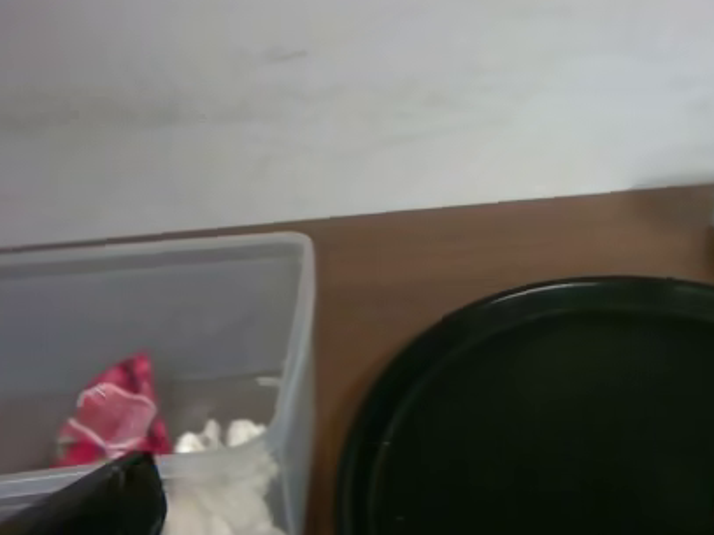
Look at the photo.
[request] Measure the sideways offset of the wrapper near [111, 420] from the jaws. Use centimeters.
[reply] left: 19.4
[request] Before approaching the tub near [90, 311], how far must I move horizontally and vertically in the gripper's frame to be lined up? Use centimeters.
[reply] left: 22.2, down: 10.5
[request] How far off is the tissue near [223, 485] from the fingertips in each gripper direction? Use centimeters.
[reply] left: 8.3, down: 9.5, forward: 8.9
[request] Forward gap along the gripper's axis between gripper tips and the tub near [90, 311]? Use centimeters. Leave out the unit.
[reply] 24.0
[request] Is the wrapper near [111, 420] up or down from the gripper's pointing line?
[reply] down
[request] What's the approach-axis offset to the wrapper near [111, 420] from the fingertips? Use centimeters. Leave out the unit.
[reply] 18.9
